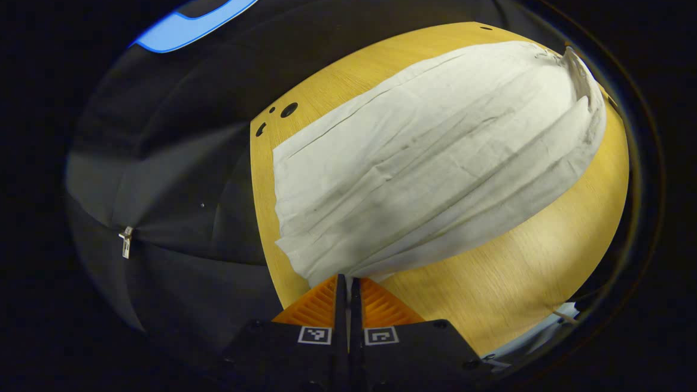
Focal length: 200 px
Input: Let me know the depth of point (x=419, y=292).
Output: 16 centimeters.
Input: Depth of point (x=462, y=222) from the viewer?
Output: 16 centimeters.
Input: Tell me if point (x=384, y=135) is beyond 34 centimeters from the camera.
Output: No.
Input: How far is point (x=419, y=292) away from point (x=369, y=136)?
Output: 23 centimeters.
